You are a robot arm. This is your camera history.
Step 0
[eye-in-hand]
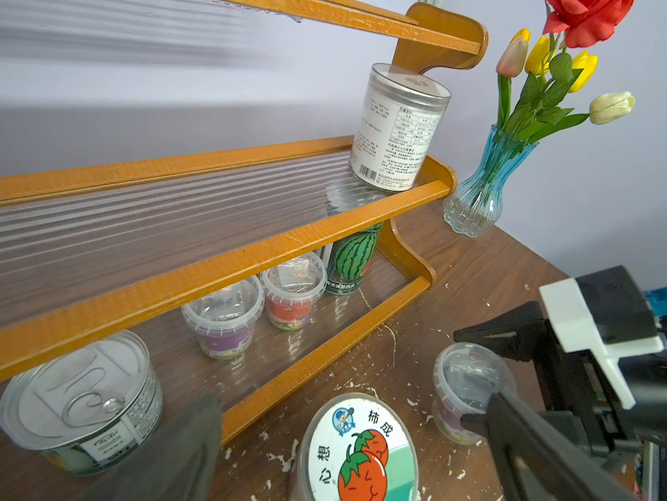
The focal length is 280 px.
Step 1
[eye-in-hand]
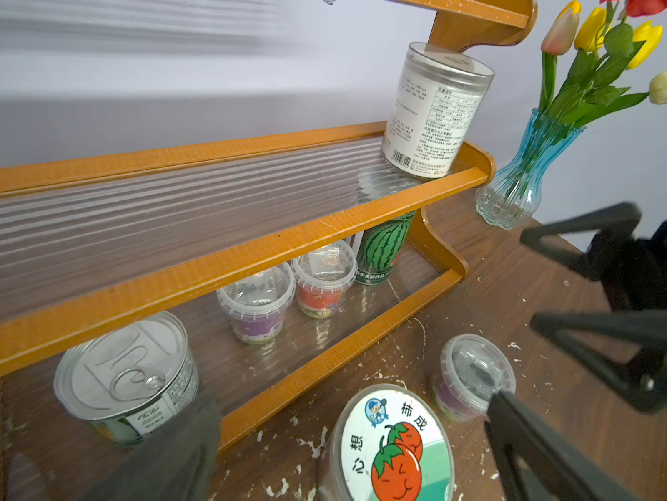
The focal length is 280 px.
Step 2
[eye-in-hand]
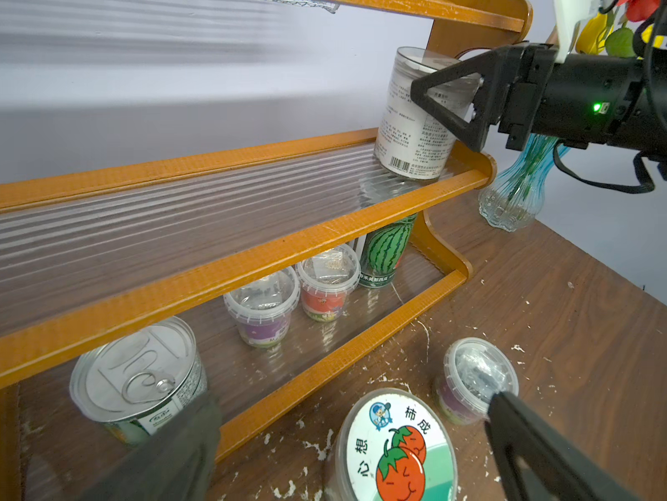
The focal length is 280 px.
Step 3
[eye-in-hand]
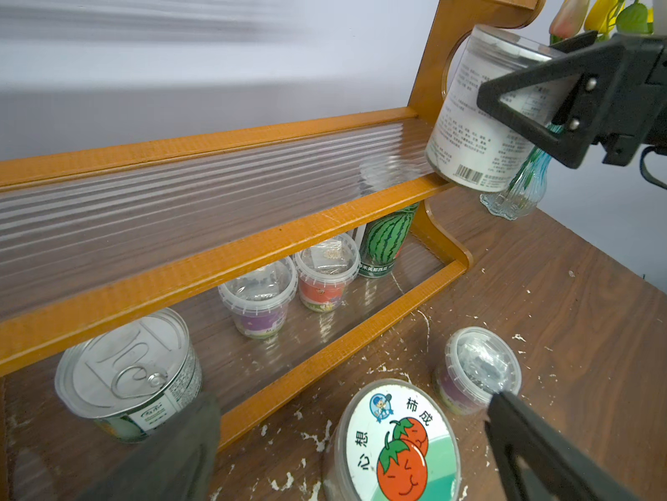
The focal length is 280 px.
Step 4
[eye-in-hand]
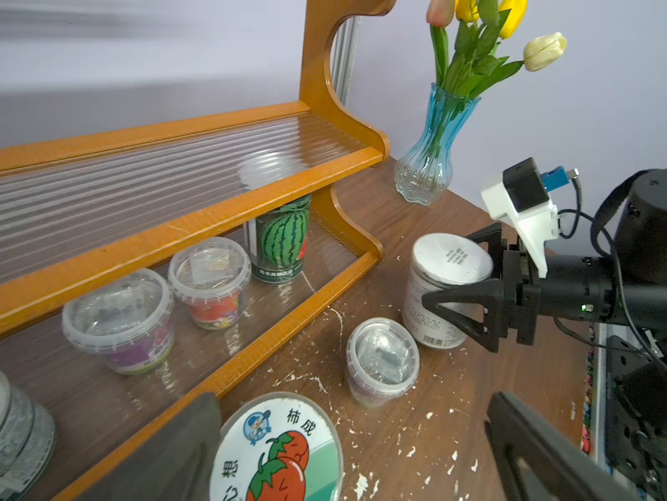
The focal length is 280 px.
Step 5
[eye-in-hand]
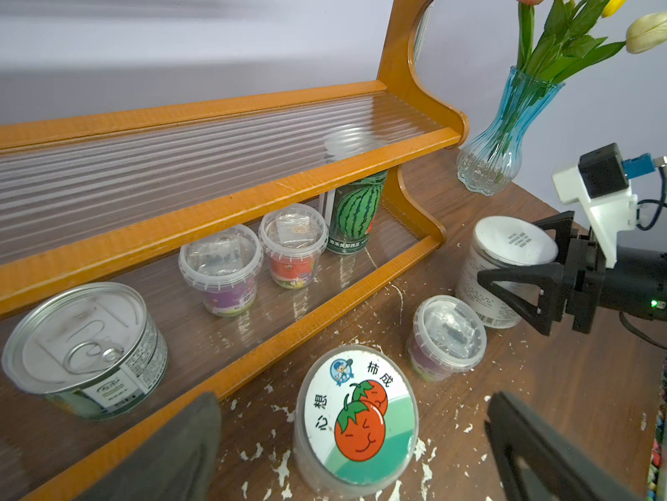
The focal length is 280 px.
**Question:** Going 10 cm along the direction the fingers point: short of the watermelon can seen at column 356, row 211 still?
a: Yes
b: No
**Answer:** a

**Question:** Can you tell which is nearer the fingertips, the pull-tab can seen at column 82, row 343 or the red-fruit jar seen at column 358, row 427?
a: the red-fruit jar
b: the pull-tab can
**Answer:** a

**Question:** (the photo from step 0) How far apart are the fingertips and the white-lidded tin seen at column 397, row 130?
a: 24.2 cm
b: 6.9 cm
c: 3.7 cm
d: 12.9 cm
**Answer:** a

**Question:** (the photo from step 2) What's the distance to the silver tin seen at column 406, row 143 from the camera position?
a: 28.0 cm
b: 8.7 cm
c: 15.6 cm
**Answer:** a

